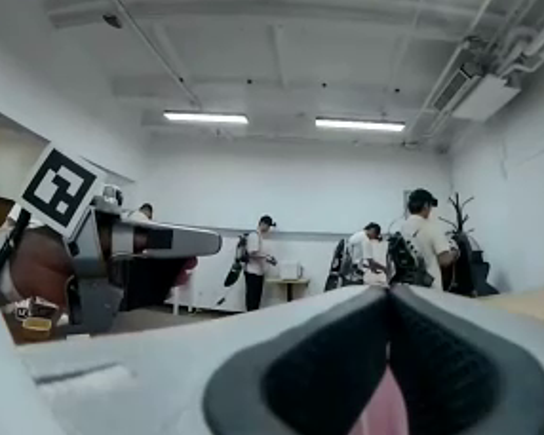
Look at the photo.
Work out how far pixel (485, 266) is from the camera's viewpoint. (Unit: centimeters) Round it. roughly 290 centimetres
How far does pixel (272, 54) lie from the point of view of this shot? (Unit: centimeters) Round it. roughly 349 centimetres
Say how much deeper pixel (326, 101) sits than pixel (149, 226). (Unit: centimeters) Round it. roughly 387 centimetres
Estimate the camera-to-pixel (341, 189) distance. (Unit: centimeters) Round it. roughly 521 centimetres
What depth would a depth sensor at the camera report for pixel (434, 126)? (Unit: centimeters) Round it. roughly 386 centimetres
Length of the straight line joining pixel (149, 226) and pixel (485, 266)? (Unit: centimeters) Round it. roughly 375 centimetres
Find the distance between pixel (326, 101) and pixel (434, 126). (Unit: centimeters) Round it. roughly 181 centimetres
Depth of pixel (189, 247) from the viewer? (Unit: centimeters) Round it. roughly 32 centimetres
